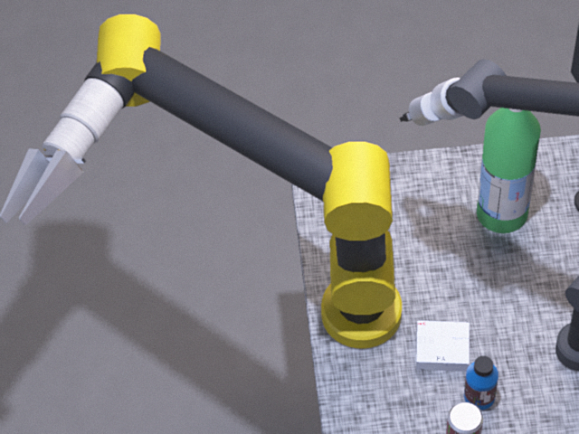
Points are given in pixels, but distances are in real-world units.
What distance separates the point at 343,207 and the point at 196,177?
140.7 cm

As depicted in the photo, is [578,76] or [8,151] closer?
[578,76]

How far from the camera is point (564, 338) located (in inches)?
109.69

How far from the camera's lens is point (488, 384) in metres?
2.697

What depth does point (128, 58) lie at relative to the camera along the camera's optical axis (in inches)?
106.72

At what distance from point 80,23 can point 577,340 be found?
71.59 inches

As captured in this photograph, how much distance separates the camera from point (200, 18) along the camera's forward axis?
4153mm

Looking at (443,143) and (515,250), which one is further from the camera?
(443,143)

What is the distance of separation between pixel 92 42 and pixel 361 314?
1.584m

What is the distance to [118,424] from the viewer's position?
3.542 m

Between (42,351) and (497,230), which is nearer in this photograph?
(497,230)

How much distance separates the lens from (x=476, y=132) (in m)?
3.939

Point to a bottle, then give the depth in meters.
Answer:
[481, 382], 2.695 meters

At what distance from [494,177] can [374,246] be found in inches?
11.71

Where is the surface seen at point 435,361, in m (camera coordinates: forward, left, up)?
(2.778, -0.232, -0.229)

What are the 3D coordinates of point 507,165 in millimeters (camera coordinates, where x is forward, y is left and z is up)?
(2786, -347, 83)

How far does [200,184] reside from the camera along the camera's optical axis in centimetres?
387.6

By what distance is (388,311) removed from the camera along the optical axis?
282.3 centimetres
